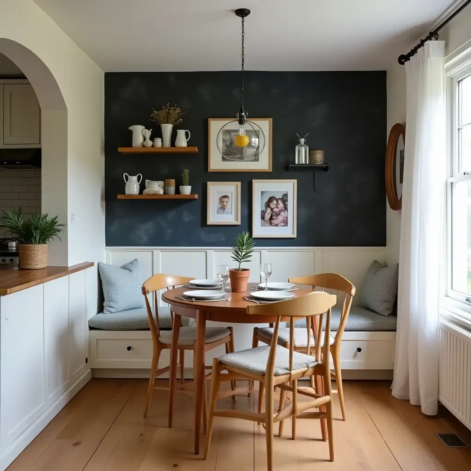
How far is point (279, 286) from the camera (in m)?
3.033
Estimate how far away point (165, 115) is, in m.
4.102
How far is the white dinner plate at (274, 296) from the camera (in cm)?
268.4
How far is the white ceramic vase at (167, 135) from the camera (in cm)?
406.2
